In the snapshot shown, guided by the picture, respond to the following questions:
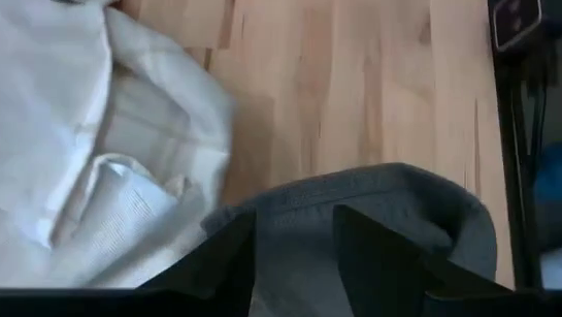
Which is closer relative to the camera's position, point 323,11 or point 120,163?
point 120,163

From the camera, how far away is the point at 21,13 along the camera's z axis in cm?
24.8

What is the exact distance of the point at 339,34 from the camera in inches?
11.86

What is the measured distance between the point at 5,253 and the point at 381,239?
0.272m

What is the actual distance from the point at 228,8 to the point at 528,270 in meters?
0.325

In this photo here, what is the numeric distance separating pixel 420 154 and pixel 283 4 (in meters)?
0.180

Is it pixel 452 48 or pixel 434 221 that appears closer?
pixel 434 221

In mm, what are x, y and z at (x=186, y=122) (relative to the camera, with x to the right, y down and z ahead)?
(-73, -28, 256)

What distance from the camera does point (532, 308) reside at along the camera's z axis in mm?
37

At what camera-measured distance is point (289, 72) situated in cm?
29.0

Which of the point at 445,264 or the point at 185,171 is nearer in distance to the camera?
the point at 445,264

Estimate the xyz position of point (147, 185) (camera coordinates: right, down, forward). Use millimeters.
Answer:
(-87, 17, 214)

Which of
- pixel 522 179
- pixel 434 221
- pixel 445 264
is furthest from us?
pixel 522 179

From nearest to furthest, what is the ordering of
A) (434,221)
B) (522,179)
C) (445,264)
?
1. (445,264)
2. (434,221)
3. (522,179)

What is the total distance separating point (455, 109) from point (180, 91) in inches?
8.80

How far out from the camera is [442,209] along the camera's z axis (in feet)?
0.606

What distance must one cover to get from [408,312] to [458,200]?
13.5cm

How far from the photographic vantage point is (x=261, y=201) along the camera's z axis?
0.183m

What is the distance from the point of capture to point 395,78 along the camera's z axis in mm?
291

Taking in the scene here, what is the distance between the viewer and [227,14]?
303 millimetres

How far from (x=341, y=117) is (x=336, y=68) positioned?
0.147 ft

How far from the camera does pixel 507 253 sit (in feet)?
0.839

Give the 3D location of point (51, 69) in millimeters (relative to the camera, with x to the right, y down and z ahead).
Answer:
(-172, -66, 241)
